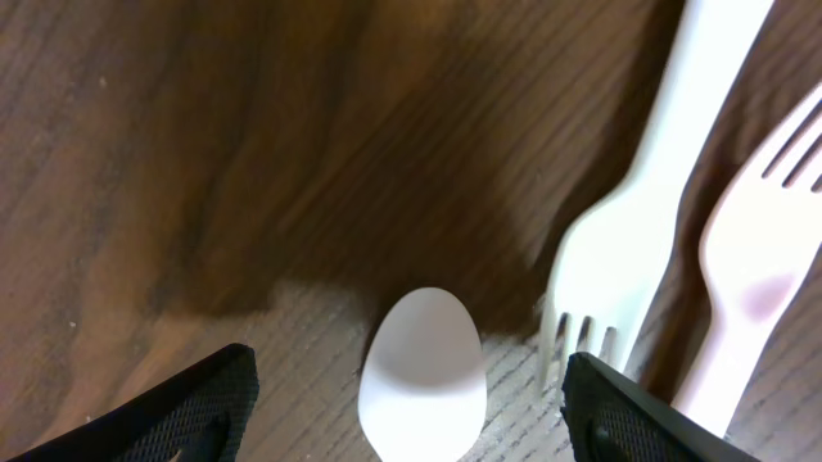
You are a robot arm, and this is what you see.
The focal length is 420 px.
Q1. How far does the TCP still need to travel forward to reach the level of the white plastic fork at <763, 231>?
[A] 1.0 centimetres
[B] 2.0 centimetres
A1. B

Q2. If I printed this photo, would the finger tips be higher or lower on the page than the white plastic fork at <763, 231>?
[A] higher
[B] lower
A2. B

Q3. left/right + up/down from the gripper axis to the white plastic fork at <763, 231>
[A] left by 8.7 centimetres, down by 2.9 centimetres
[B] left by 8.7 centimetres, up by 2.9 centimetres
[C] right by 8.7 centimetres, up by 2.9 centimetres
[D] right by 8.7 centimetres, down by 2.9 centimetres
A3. C

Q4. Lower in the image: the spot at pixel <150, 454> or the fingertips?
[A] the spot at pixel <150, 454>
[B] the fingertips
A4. A

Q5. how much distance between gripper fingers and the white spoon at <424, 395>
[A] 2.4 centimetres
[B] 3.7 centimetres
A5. A

